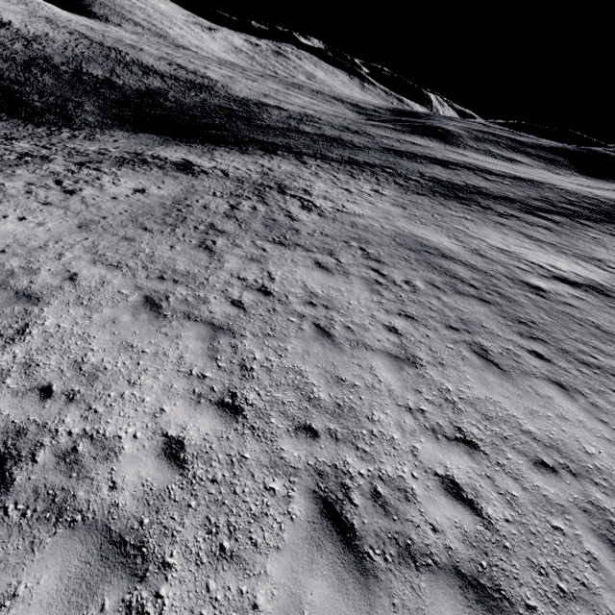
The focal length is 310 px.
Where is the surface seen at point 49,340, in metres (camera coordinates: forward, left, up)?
(5.64, 4.74, -0.61)

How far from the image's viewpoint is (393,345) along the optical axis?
24.8ft

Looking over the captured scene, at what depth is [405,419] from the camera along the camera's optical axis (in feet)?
18.4

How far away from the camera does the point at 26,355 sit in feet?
17.3

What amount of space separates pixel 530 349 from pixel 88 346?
10752 mm

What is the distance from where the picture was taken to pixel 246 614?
3045 millimetres

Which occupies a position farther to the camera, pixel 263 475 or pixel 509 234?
pixel 509 234

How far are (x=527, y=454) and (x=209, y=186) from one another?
19620 millimetres

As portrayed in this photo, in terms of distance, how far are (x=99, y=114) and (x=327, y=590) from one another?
62.7 meters

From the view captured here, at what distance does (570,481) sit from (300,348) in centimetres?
522

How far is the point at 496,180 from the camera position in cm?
3797

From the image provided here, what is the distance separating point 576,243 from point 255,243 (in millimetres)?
23232

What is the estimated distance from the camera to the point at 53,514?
135 inches

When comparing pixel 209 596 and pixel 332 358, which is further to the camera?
pixel 332 358

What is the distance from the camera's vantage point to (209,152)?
33.4 m

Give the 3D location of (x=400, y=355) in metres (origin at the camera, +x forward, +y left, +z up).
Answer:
(7.27, -2.19, -1.12)

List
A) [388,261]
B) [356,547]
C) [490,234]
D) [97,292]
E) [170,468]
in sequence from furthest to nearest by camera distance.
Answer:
1. [490,234]
2. [388,261]
3. [97,292]
4. [170,468]
5. [356,547]

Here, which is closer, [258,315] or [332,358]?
[332,358]

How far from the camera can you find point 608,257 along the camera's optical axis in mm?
20266

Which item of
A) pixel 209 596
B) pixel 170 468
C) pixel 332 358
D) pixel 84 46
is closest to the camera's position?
pixel 209 596

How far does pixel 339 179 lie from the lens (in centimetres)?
2827

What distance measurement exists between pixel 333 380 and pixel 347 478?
1969 mm

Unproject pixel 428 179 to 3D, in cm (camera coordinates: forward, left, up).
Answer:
(3394, -1331, 1416)
